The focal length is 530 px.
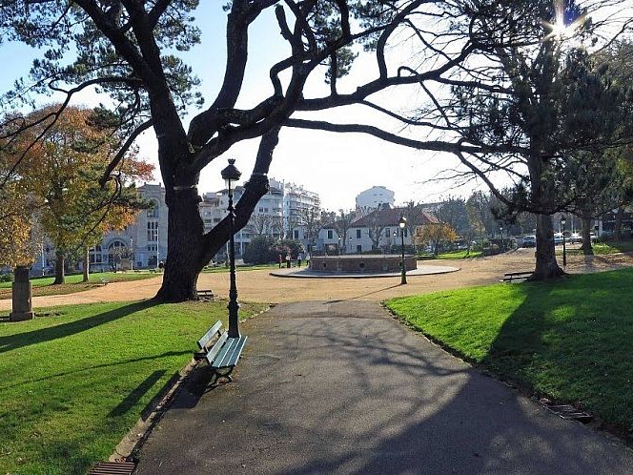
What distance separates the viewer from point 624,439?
482 centimetres

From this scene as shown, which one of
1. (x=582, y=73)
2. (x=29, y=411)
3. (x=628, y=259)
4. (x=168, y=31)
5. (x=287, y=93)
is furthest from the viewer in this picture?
(x=628, y=259)

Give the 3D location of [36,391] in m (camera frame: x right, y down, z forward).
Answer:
(-3.36, 1.85, 6.30)

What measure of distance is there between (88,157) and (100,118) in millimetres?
16179

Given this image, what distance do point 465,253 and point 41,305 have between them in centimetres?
4947

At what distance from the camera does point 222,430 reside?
5298 mm

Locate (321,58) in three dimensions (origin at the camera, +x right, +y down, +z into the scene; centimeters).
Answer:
(10, -350, 1032)

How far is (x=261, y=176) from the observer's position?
1640 centimetres

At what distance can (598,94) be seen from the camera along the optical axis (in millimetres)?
7635

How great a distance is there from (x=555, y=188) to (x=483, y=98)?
81.1 inches

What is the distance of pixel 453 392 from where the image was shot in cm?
653

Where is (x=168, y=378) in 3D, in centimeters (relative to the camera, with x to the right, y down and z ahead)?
(-201, 190, 711)

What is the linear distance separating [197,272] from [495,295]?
8.53 metres

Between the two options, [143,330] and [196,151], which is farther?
[196,151]

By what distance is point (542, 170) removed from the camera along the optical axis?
9.10m

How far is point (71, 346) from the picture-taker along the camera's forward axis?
30.2ft

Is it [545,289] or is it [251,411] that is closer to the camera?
[251,411]

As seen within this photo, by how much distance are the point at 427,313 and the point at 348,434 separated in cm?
823

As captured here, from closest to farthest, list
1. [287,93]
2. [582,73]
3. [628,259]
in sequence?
[582,73] → [287,93] → [628,259]

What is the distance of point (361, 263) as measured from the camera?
113 feet

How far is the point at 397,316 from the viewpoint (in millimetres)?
13656

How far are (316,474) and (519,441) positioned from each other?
1.99 metres

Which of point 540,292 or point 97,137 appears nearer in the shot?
point 540,292
